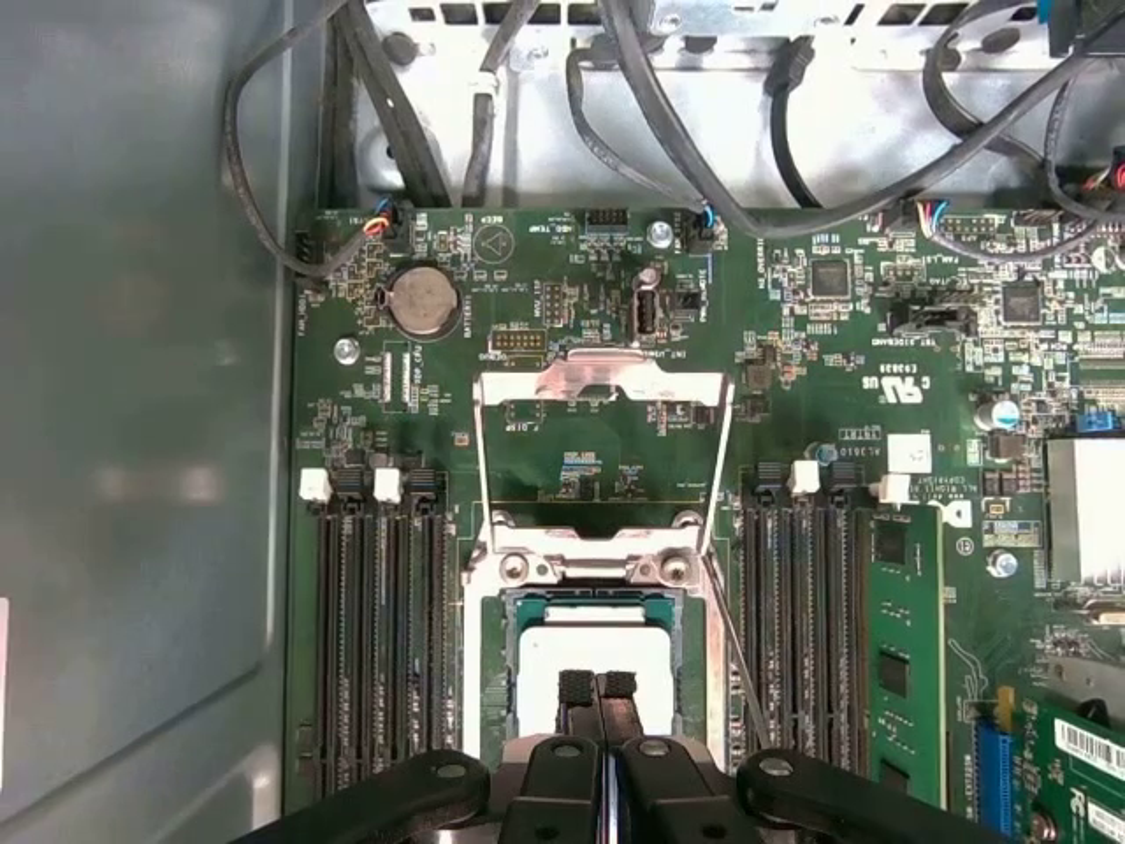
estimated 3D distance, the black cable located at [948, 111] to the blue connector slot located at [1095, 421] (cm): 9.9
